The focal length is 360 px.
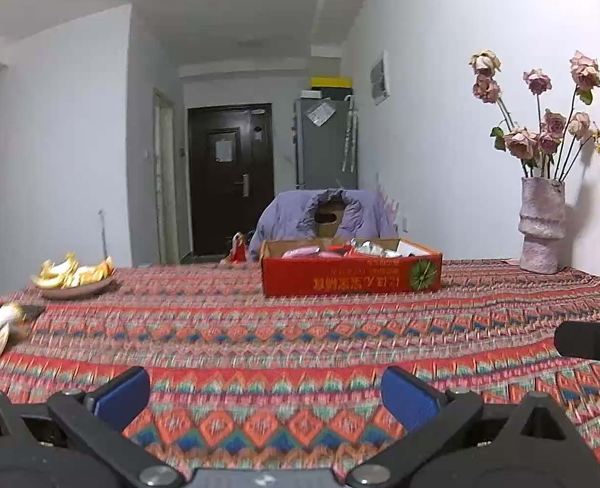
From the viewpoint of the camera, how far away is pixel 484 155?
1.273 metres

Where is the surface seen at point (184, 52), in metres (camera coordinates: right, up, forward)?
(-1.356, 2.403, 3.905)

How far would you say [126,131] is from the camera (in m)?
2.699

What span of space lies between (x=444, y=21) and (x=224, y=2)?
2275mm

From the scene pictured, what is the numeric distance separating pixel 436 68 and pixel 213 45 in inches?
124.99

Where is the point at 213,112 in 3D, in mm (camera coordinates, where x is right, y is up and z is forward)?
(-1177, 1867, 4795)

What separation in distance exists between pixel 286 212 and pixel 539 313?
1.159 meters

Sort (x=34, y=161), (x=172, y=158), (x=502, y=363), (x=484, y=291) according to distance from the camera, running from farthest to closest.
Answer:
(x=172, y=158), (x=34, y=161), (x=484, y=291), (x=502, y=363)

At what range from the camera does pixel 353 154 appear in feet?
10.900

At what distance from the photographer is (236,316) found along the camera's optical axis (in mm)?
523

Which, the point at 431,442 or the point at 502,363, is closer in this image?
the point at 431,442

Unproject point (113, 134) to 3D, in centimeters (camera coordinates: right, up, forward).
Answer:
(-151.8, 94.7, 265.1)

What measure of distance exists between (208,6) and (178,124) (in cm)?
188.2

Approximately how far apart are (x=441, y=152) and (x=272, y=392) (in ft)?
5.340

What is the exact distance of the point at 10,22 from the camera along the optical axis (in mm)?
2056

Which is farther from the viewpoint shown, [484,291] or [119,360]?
[484,291]

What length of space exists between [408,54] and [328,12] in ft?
4.872

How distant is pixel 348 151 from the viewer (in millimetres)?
3313

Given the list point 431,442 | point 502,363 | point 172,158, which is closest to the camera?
point 431,442

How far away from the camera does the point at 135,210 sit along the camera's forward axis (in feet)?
9.718

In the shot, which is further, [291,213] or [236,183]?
[236,183]

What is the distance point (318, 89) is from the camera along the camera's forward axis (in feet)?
10.941

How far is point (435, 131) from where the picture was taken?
1.697 meters
